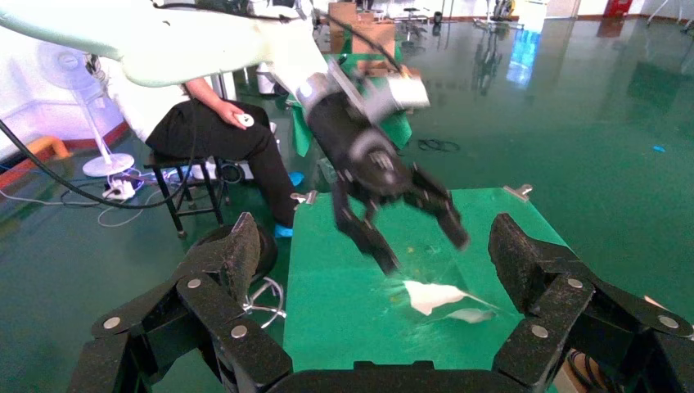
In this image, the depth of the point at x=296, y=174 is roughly 252.8 cm.
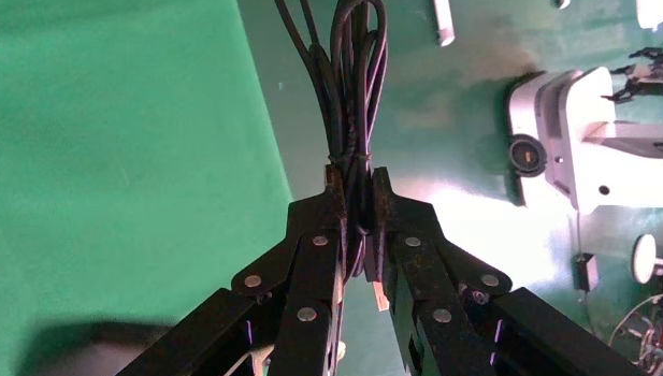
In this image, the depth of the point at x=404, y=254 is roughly 10.8 cm.
